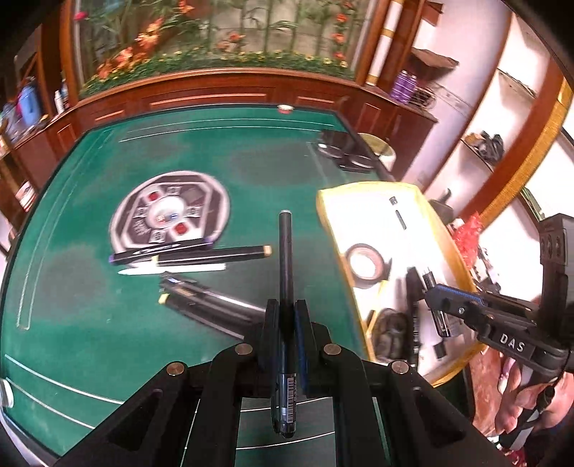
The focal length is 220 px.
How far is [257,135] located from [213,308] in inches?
14.86

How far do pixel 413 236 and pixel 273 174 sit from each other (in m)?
0.26

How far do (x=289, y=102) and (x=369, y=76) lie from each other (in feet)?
2.07

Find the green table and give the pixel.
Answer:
[90,316]

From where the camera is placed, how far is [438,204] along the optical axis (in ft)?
3.67

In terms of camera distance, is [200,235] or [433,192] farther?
[433,192]

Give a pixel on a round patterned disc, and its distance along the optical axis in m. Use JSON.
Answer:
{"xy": [169, 212], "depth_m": 0.293}

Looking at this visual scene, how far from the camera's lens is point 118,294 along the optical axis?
216mm

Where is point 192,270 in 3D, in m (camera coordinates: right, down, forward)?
(-0.110, 0.027, 0.249)

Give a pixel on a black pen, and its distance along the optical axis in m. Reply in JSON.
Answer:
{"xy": [286, 258], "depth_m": 0.134}

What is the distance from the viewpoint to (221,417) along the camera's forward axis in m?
0.05

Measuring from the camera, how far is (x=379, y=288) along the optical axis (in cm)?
26.9

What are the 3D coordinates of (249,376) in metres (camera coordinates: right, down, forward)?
(-0.013, 0.047, 0.070)

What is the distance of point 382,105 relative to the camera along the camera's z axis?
3.469 ft

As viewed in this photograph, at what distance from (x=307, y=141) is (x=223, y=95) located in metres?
0.91

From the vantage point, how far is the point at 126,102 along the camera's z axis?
0.82 metres

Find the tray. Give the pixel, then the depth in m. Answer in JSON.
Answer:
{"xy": [330, 222], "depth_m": 0.285}

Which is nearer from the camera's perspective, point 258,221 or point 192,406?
point 192,406

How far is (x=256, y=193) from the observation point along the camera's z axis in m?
0.34

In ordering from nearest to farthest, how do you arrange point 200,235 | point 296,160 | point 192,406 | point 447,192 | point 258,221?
point 192,406 < point 200,235 < point 258,221 < point 296,160 < point 447,192

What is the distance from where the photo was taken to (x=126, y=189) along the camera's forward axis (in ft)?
1.01
